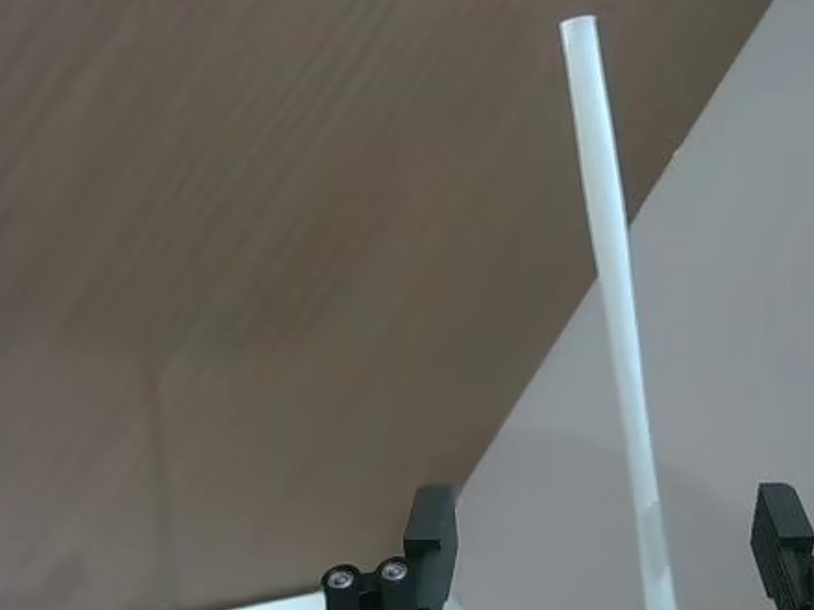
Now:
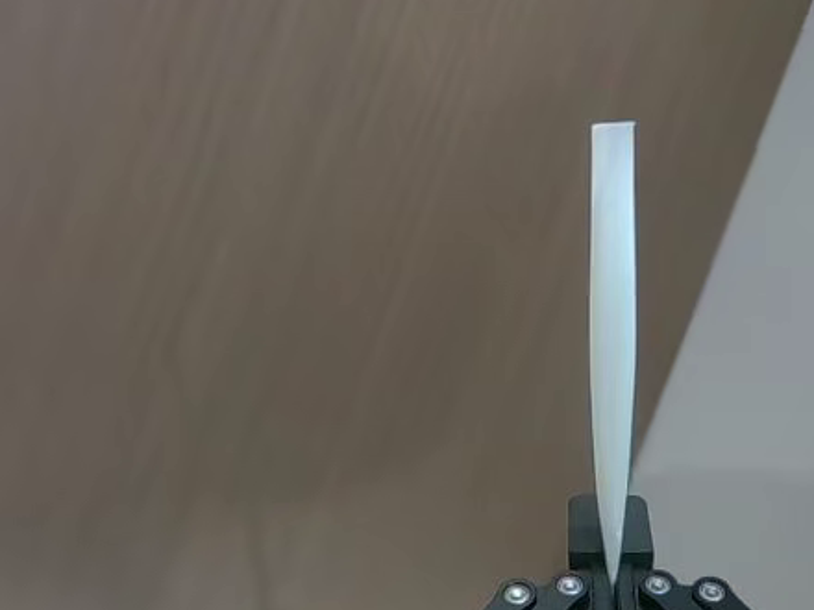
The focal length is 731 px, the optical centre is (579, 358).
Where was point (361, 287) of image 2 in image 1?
[268, 138]
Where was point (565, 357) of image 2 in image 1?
[461, 286]
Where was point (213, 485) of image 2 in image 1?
[51, 308]
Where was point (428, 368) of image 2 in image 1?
[320, 252]
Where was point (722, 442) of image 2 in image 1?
[596, 411]
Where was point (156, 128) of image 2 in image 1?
out of view
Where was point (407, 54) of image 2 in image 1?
out of view
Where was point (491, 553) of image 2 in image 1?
[342, 472]
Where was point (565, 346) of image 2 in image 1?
[464, 274]
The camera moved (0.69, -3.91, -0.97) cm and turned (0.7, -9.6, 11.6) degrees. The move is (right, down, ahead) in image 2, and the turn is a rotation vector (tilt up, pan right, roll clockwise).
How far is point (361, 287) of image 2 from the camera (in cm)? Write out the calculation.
Match in image 1: (268, 138)
Lens distortion: small
Without the rotation = (268, 138) rotated by (-0.7, 9.6, -11.6) degrees = (370, 211)
Shift in y = 211 − 287 = -76 px
Pixels from centre = 211 − 358 = -147 px
Depth = (focal length × move down − pixels from centre × move ahead) ÷ shift = (731 × (-3.91) − (-147) × (-0.97)) ÷ (-76) = (-2858.21 − 142.59) ÷ (-76) = -3000.8 ÷ (-76) = 39.5 cm
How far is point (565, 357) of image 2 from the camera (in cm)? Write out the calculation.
Match in image 1: (461, 286)
Lens distortion: small
Without the rotation = (461, 286) rotated by (-0.7, 9.6, -11.6) degrees = (573, 308)
Shift in y = 308 − 357 = -49 px
Pixels from centre = 308 − 358 = -50 px
Depth = (focal length × move down − pixels from centre × move ahead) ÷ shift = (731 × (-3.91) − (-50) × (-0.97)) ÷ (-49) = (-2858.21 − 48.5) ÷ (-49) = -2906.71 ÷ (-49) = 59.3 cm
